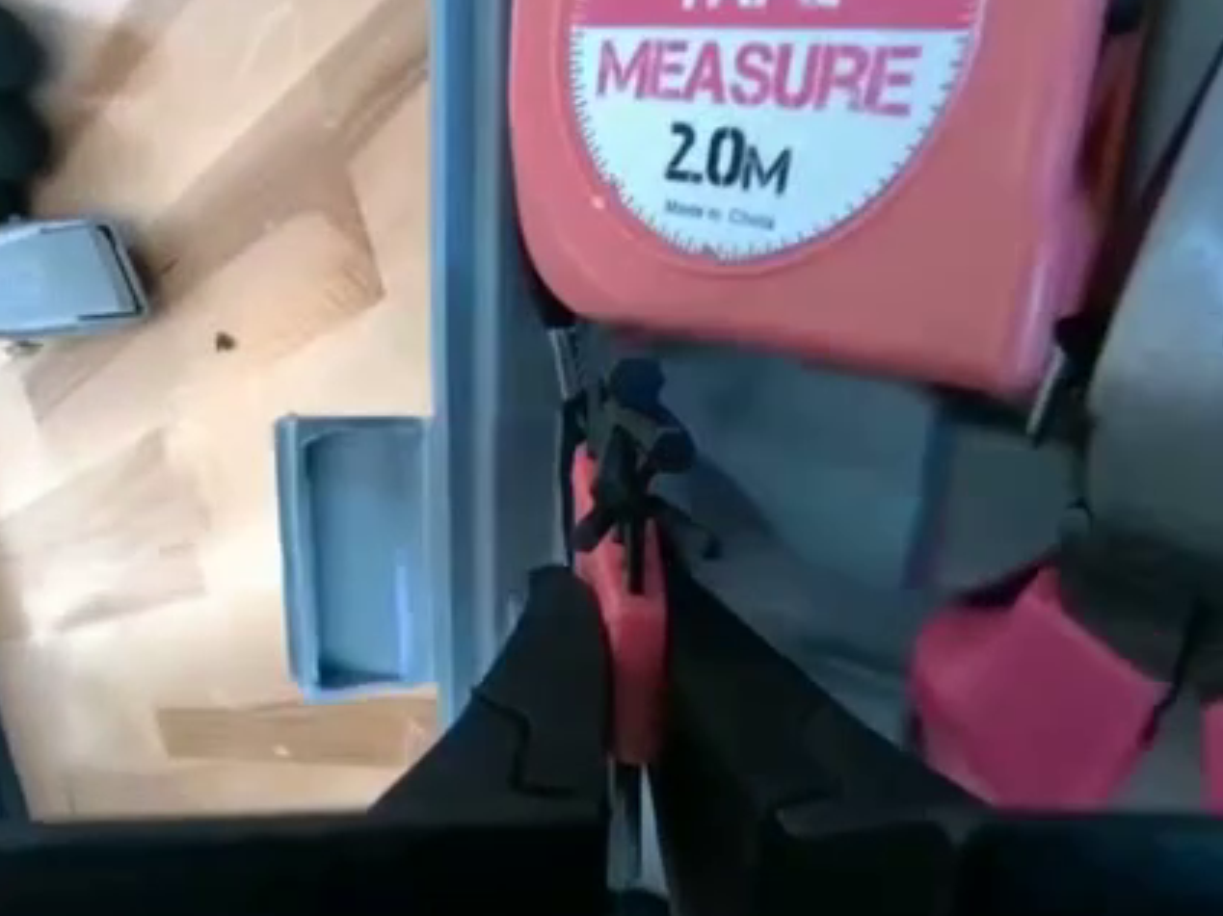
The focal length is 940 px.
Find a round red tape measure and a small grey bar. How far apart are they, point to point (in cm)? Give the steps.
Round red tape measure: at (787, 117), depth ≈ 8.6 cm
Small grey bar: at (30, 278), depth ≈ 23.7 cm
Offset across the image ≈ 15.4 cm
Depth offset = 23.7 − 8.6 = 15.1 cm
Total distance = √(offset across the image² + depth offset²) = √(15.4² + 15.1²) = 21.6 cm
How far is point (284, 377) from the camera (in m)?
0.198
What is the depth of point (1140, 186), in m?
0.078
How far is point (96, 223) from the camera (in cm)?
22.3
